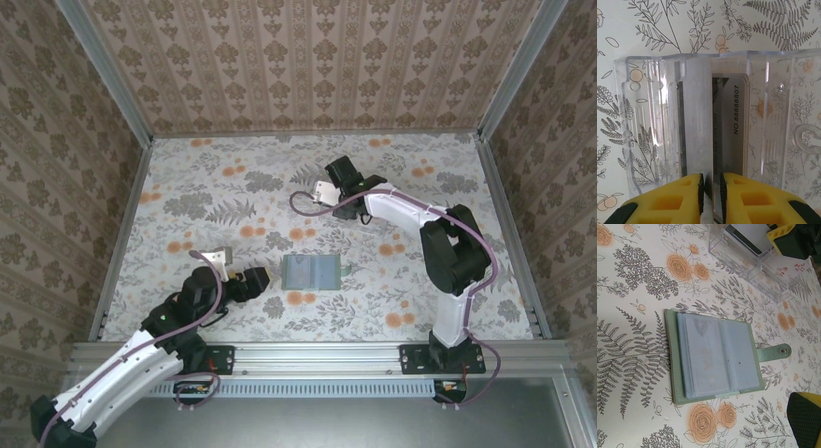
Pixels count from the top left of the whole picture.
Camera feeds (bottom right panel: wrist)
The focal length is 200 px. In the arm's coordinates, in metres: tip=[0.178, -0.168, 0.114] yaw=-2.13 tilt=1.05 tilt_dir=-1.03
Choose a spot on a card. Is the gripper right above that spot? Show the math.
Card: pixel (748, 226)
Where the gripper would land: (613, 411)
Gap right in the picture ≈ 0.157 m
Gap up in the picture ≈ 0.277 m
Picture right, in the arm's axes = (cos(yaw), sin(yaw)) = (cos(-2.13), sin(-2.13)) = (-0.531, -0.848)
Picture up, in the arm's axes = (-sin(yaw), cos(yaw)) = (0.848, -0.531)
Move = gap right × picture right + gap up × picture up = 0.157 × (-0.531, -0.848) + 0.277 × (0.848, -0.531) = (0.152, -0.280) m
New position = tip + move = (0.178, -0.168) + (0.152, -0.280) = (0.330, -0.448) m
Length of the move = √(0.152² + (-0.280)²) = 0.319 m
Lined up (within 0.02 m)? 0.319 ≥ 0.02, so no
